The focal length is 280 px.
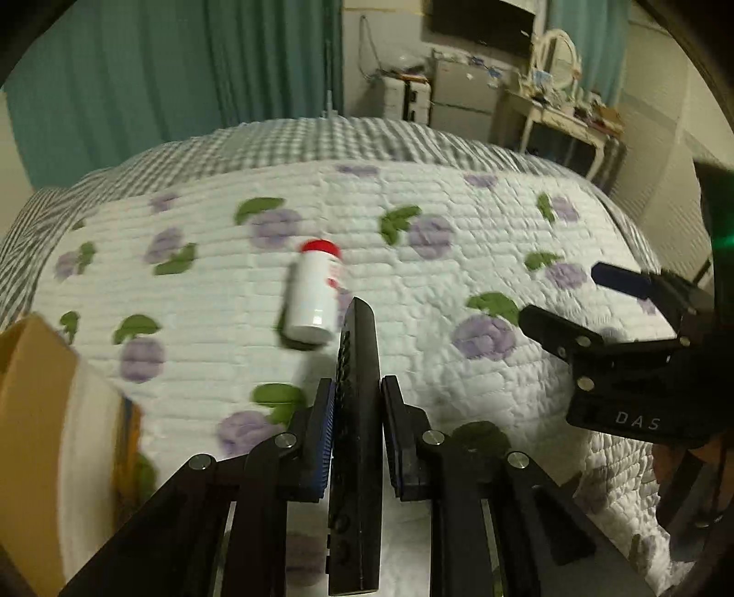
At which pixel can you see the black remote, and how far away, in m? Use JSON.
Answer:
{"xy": [356, 441], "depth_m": 0.090}

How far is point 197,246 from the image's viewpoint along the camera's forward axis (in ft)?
0.748

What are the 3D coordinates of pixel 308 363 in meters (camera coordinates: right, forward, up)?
(-0.033, 0.192, -0.034)

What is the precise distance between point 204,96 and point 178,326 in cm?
196.5

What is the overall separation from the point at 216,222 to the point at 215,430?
18.7cm

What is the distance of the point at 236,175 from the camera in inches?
10.24

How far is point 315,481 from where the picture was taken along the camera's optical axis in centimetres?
6.4

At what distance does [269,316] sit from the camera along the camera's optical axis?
0.679 feet

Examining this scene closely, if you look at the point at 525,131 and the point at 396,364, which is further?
the point at 525,131

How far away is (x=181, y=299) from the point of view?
20.3cm

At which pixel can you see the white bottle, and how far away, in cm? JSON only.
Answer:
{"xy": [314, 294], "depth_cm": 19.2}

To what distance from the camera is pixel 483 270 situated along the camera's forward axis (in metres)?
0.233

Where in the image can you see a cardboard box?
(32, 413)

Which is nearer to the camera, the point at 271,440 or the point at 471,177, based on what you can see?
the point at 271,440

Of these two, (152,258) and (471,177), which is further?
(471,177)

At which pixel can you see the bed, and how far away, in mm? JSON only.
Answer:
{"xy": [459, 221], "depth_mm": 252}

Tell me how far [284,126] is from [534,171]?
0.390 m

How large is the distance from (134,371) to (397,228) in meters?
0.256

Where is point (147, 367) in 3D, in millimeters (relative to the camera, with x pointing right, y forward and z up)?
(-160, 171, -41)

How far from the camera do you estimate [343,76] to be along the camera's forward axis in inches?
54.32

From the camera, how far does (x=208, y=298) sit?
20.7 cm
